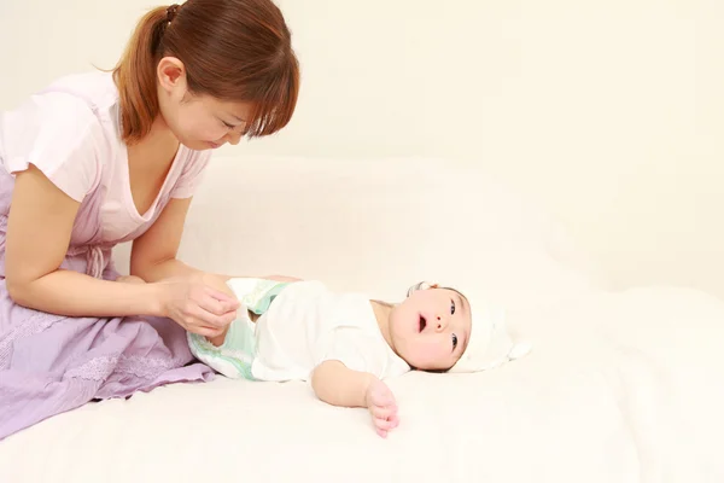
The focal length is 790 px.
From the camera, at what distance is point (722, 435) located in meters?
1.06

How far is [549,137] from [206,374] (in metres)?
1.25

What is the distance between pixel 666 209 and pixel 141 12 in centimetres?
153

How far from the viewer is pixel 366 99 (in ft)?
7.13

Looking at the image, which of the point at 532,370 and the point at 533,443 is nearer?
the point at 533,443

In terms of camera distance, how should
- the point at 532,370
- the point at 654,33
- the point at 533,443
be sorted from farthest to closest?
the point at 654,33, the point at 532,370, the point at 533,443

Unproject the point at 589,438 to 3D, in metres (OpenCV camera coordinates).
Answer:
(0.30, 0.26, 1.05)

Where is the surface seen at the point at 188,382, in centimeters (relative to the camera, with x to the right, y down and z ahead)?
(-29, 23, 132)

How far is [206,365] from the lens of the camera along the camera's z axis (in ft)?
4.58

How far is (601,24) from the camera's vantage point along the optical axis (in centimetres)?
210

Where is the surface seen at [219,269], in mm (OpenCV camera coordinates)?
(-311, 62, 1727)

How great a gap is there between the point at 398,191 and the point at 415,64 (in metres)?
0.45

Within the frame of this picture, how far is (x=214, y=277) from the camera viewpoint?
1.35 m

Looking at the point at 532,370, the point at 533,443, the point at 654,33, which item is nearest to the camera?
the point at 533,443

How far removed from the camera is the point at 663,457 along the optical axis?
1033 mm

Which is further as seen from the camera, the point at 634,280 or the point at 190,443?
the point at 634,280

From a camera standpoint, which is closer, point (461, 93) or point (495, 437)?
point (495, 437)

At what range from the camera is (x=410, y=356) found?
1.36m

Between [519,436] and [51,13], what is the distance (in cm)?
177

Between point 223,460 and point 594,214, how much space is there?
1.49m

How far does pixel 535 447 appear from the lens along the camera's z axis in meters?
1.04

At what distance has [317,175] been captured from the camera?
6.22 feet

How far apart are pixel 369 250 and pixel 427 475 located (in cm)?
82
